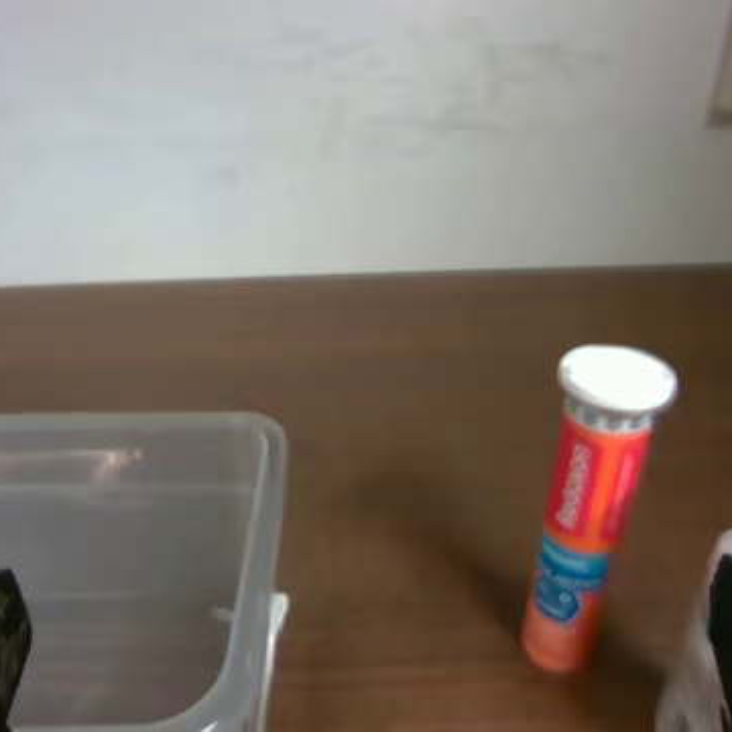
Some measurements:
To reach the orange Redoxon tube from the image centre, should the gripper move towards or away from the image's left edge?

away from

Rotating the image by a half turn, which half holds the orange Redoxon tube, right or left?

left

